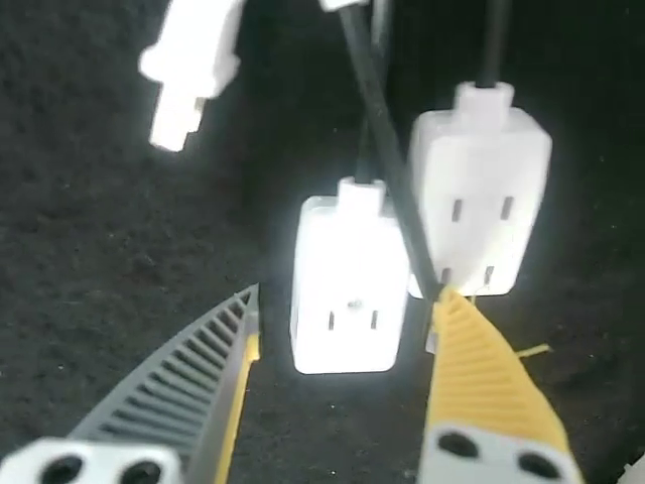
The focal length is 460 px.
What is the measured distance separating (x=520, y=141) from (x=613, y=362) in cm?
11.0

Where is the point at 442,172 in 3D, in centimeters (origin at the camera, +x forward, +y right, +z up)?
(11.5, 3.3, 1.6)

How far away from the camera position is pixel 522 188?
4.59 inches

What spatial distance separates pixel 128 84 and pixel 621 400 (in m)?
0.21

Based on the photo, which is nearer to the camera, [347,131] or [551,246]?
[347,131]

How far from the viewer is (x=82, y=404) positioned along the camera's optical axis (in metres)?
0.16

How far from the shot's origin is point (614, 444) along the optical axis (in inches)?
7.76

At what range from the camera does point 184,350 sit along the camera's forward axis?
10.1 centimetres

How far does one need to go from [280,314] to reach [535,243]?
8.5 centimetres

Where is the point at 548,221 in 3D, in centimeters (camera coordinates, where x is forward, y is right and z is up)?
(14.4, 7.4, 0.5)

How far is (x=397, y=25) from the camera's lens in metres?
0.11

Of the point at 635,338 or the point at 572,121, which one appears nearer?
the point at 572,121

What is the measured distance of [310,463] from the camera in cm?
19.0

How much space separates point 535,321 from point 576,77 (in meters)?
0.08

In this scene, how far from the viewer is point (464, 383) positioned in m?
0.09

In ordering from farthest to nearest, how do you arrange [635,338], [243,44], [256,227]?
[635,338] → [256,227] → [243,44]

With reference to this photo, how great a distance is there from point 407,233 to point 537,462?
6.2 cm

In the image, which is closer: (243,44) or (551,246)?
(243,44)

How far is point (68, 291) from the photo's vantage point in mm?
141

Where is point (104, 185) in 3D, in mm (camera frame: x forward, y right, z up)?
(124, -56, 14)

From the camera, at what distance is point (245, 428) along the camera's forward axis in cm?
17.6

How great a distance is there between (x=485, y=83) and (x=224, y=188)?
7.3cm

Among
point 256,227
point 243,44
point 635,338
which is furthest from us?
point 635,338
